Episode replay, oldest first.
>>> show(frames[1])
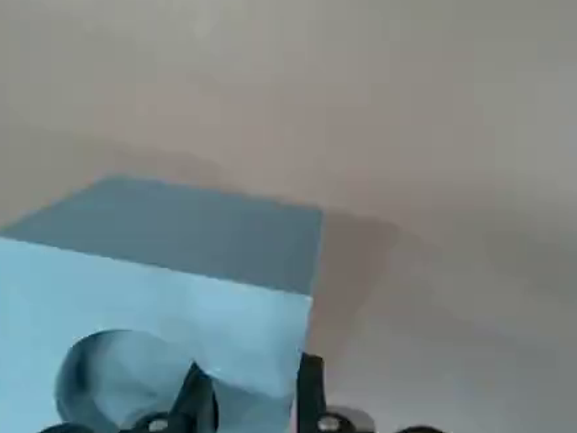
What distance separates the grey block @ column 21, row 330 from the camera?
5.7 inches

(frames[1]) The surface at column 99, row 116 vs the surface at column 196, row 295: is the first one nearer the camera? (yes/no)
no

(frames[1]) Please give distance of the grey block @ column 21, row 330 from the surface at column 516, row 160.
10.0 inches

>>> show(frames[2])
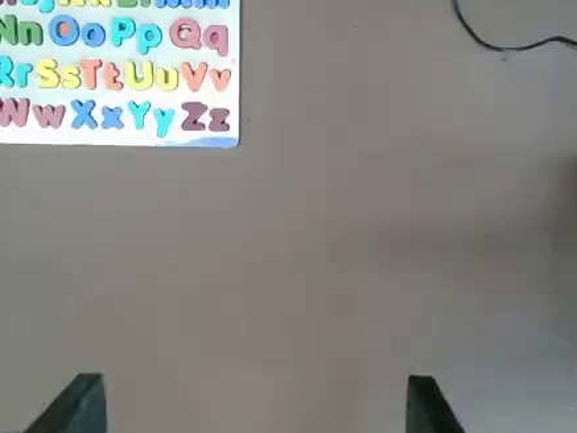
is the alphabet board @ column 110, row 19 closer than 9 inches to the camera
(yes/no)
no

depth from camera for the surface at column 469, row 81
23.0 inches

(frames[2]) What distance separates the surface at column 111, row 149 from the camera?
23.8 inches

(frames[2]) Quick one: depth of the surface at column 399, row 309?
25.1 inches

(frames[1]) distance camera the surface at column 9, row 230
5.5 inches

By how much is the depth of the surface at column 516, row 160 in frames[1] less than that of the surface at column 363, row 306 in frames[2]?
13.9 inches

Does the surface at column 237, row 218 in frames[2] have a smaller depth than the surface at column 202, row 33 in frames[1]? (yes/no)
no

